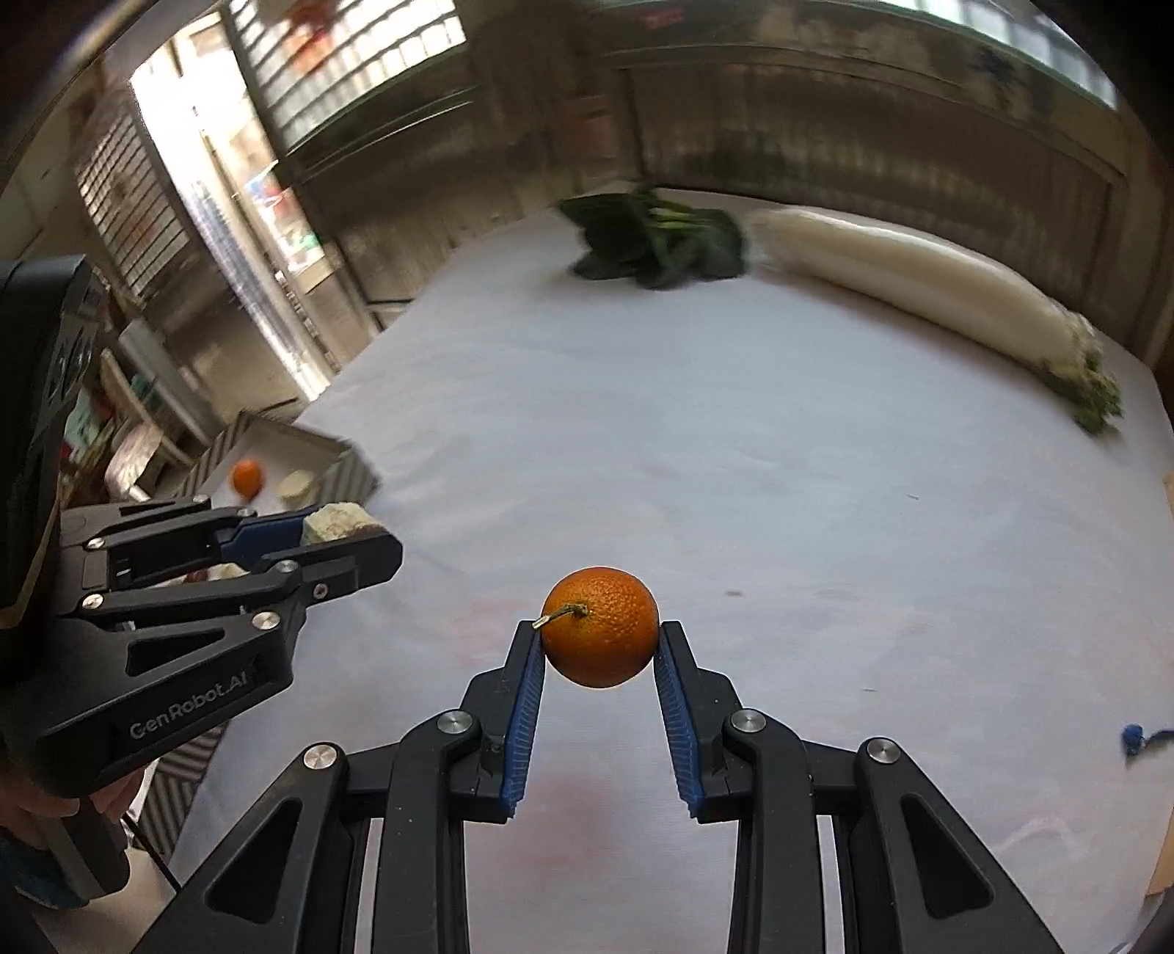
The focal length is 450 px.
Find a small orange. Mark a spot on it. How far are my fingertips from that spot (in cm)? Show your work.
Where the fingertips would meet: at (593, 645), depth ≈ 12.9 cm
Small orange: at (601, 641), depth ≈ 10.7 cm
Forward = object depth − fingertip depth = 10.7 − 12.9 = -2.2 cm
Right of the fingertips ≈ 0.2 cm
Down from the fingertips ≈ -0.7 cm
Straight-line distance = √(forward² + right² + down²) = √((-2.2)² + 0.2² + (-0.7)²) = 2.3 cm
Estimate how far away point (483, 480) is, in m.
0.25
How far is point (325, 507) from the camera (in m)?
0.14
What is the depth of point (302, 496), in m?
0.26
